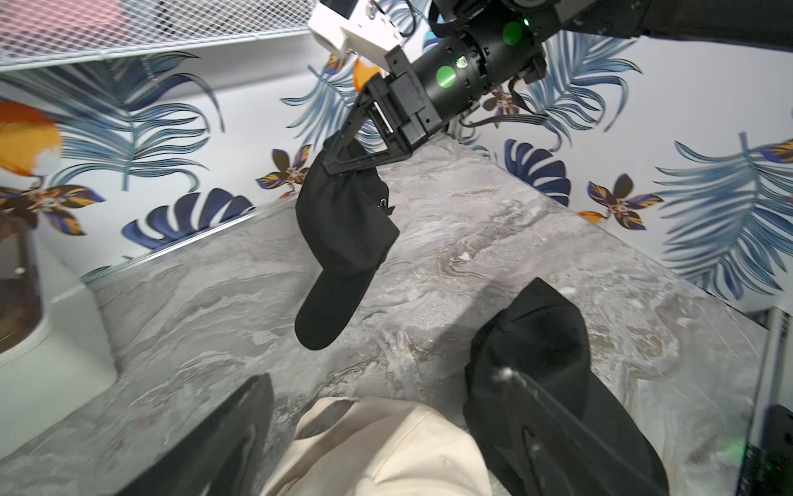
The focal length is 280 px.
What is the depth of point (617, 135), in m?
0.565
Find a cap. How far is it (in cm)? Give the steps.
Position in the image: (343, 209)
Edges: (346, 324), (347, 173)
Size in pixels = √((347 − 346)² + (324 − 173)²) = 151 px
Physical size ≈ 13.9 cm
Depth = focal length × physical size ÷ size in pixels = 280 × 13.9 ÷ 151 = 25.8 cm
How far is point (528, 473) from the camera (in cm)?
8.6
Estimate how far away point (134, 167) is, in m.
0.416
